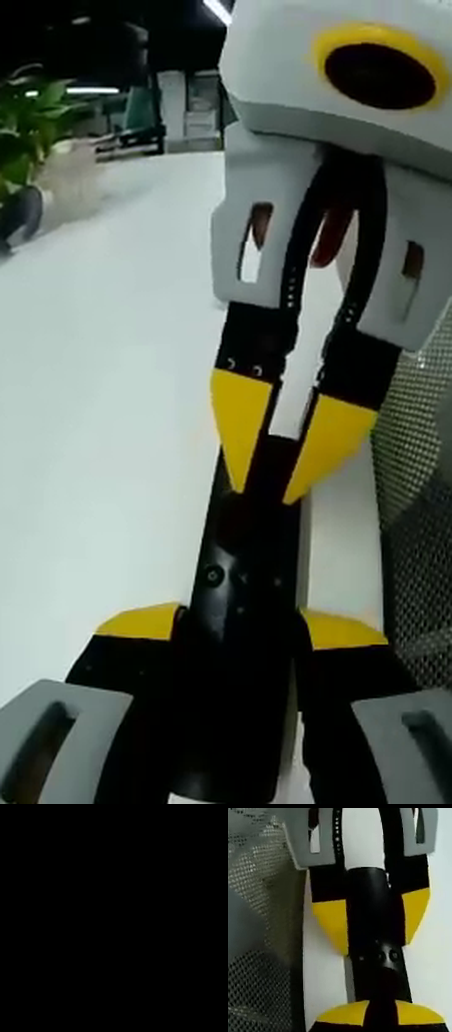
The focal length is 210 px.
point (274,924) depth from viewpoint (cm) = 19.9
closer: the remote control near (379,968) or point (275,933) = remote control near (379,968)
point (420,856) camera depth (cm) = 12.2
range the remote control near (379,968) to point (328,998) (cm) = 4.2
